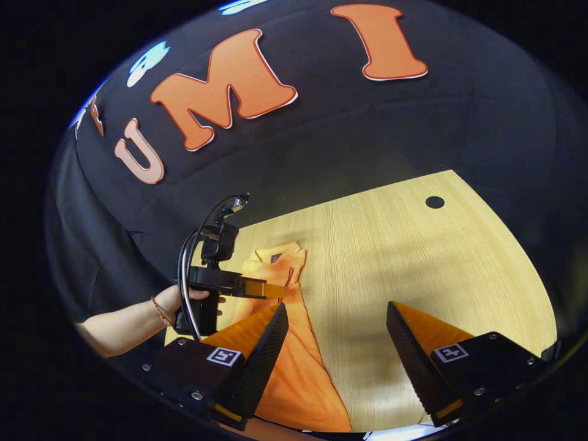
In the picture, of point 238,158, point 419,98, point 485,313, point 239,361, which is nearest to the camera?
point 239,361

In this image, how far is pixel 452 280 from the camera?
26.0 cm

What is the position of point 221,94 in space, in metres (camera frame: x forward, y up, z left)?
(0.361, 0.344, 0.196)

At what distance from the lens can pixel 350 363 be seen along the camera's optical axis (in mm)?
239

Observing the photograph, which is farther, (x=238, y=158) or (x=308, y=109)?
(x=238, y=158)

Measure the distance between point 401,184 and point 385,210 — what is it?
0.142m

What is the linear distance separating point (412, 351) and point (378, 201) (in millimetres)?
522

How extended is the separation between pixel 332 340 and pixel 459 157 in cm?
64.4

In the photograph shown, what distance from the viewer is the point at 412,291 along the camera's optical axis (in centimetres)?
29.2

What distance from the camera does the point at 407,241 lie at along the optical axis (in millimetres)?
383

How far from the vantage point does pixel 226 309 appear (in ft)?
1.566

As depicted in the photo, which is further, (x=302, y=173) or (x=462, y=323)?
(x=302, y=173)

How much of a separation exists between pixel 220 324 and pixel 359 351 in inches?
14.61

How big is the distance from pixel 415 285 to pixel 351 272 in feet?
0.468

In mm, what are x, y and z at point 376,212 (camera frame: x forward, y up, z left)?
(503, 25, -225)

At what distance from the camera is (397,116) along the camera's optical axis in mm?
366

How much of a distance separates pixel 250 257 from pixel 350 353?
0.435 metres

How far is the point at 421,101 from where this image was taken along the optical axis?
0.312 metres

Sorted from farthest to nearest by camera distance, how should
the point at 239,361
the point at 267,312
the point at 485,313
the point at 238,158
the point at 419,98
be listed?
the point at 238,158, the point at 419,98, the point at 485,313, the point at 267,312, the point at 239,361

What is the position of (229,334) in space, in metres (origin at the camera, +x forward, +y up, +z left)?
(0.099, -0.079, 0.044)

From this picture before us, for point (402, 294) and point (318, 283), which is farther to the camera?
point (318, 283)

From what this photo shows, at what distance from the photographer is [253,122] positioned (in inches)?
17.06

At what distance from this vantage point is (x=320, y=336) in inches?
12.22
